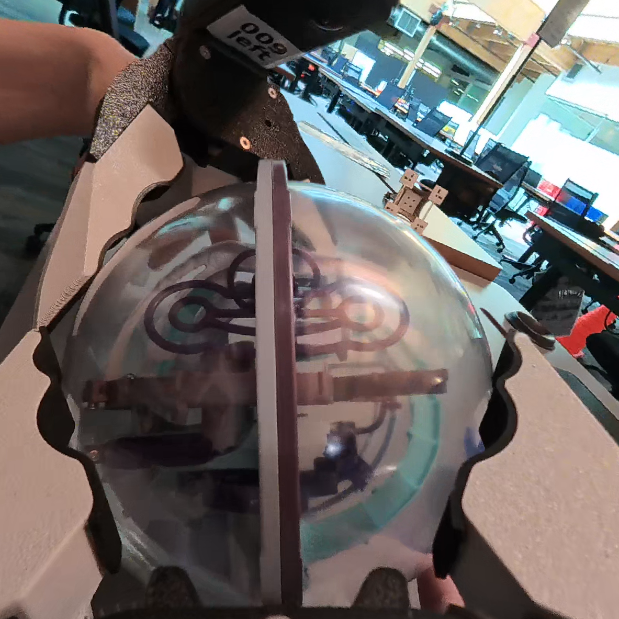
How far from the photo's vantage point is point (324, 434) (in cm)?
9.6

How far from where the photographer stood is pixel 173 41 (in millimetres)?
197

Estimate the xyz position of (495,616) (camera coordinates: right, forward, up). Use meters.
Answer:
(0.027, 0.061, -0.046)

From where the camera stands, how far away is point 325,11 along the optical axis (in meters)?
0.177

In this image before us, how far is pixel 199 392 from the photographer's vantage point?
0.098 metres

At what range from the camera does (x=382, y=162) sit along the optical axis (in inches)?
53.50

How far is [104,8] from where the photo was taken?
993 mm

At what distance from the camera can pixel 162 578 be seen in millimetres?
54

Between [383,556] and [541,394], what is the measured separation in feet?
0.180

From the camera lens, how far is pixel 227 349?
10.1cm

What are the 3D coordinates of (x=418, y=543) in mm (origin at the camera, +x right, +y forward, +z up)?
(28, 108, -63)

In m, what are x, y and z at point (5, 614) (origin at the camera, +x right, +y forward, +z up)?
(-0.041, 0.049, -0.041)

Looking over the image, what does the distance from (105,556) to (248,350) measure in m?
0.050

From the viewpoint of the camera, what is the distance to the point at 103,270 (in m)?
0.133
